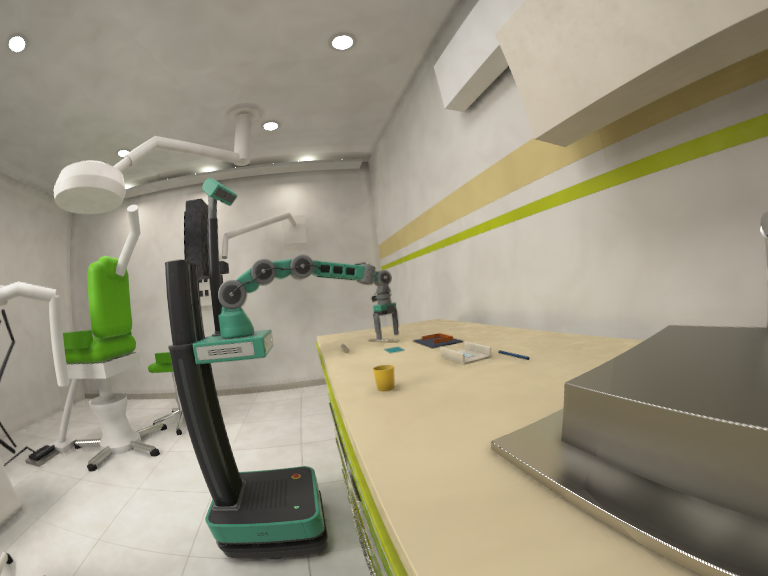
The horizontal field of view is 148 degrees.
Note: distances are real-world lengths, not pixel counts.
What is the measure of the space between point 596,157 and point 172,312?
1711 millimetres

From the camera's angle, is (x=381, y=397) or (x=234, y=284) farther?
(x=234, y=284)

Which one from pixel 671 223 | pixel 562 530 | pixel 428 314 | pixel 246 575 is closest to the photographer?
pixel 562 530

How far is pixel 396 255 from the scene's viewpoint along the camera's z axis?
330.2 centimetres

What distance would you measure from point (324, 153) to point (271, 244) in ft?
4.511

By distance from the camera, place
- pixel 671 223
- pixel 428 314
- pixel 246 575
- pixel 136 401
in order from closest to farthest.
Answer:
pixel 671 223 < pixel 246 575 < pixel 428 314 < pixel 136 401

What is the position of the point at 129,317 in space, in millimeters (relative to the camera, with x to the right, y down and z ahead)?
(-2259, 262, 1958)

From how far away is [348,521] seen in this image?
1162 mm

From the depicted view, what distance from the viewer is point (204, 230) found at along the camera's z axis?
2.431 meters

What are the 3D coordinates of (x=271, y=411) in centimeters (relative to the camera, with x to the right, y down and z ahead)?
(-118.6, 130.2, 280.6)

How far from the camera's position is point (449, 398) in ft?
1.916

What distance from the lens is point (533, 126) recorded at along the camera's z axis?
77.9 cm

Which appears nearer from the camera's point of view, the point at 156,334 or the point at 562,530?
the point at 562,530

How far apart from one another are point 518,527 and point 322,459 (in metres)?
1.976

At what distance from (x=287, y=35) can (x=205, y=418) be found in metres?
2.369

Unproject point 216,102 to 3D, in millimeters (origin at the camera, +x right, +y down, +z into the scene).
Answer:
(-1524, -1688, 2044)

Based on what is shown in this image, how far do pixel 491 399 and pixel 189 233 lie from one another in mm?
2764

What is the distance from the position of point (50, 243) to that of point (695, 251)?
5.920 m

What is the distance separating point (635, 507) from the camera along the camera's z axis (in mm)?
147

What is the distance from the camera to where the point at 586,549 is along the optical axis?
139mm

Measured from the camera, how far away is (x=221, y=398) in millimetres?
3236

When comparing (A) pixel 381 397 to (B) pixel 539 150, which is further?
(B) pixel 539 150

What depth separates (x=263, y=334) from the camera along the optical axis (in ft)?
3.596
